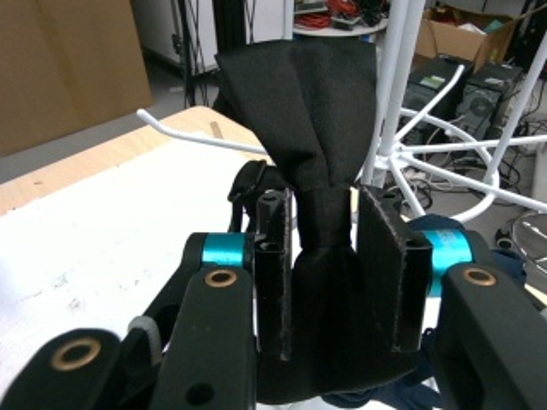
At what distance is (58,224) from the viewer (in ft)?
1.395

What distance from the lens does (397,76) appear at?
5.99 inches

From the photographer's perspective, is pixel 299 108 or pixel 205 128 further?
pixel 205 128

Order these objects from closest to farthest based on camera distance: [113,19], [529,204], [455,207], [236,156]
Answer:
[529,204], [236,156], [455,207], [113,19]

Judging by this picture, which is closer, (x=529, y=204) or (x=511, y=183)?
(x=529, y=204)

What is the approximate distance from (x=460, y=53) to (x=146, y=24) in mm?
1835

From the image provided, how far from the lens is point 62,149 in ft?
5.746

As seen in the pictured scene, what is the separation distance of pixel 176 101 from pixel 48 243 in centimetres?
180.0

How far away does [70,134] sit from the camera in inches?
72.48

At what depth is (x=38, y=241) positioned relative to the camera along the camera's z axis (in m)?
0.406

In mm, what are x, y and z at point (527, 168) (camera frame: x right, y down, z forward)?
(1093, -159, 1549)

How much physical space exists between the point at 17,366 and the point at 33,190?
26.3cm

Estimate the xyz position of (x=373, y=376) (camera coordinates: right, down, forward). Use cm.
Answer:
(2.7, 4.7, 10.1)

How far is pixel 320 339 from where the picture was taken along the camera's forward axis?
104 millimetres

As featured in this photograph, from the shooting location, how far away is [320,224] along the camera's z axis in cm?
10.8

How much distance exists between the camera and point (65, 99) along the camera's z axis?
1748mm

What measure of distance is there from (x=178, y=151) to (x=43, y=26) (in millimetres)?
1453
